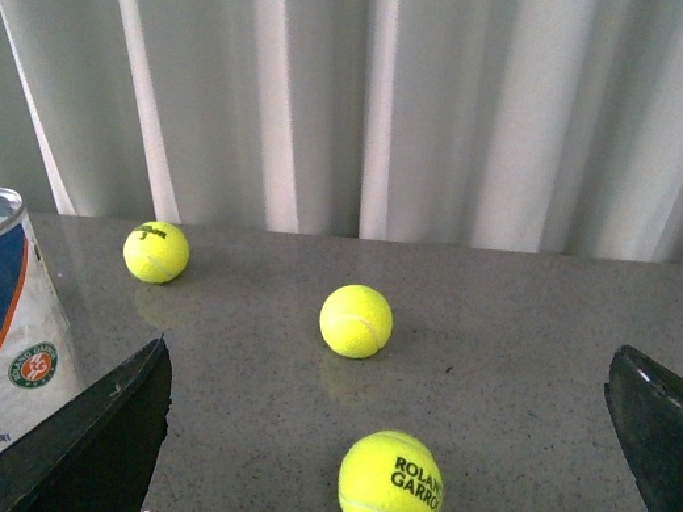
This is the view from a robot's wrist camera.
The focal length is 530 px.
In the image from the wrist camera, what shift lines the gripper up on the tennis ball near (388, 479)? 0.021 m to the right, 0.208 m down.
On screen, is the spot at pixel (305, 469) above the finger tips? No.
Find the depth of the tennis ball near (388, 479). 0.309 m.
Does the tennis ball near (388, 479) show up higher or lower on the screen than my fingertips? Lower.
